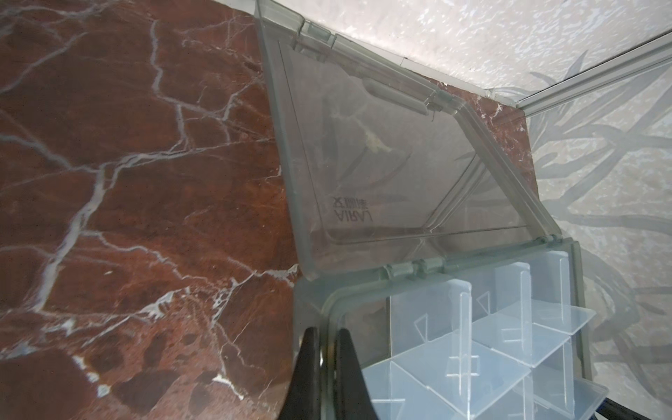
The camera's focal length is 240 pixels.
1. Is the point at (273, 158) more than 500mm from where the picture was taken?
Nope
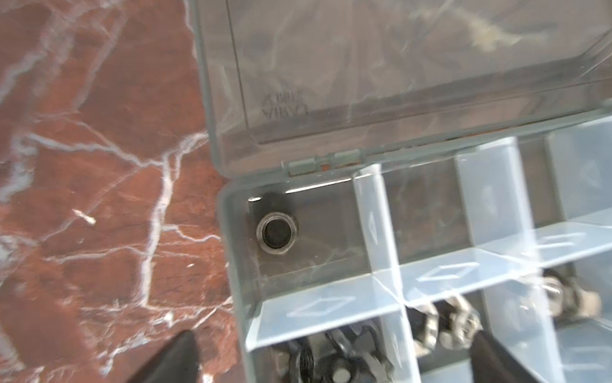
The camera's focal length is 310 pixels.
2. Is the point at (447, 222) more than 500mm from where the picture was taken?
Nope
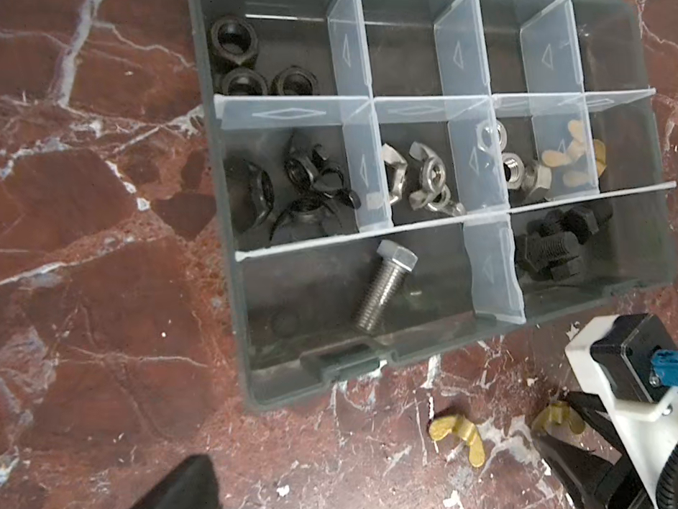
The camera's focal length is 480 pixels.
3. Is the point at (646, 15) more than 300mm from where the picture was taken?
Yep
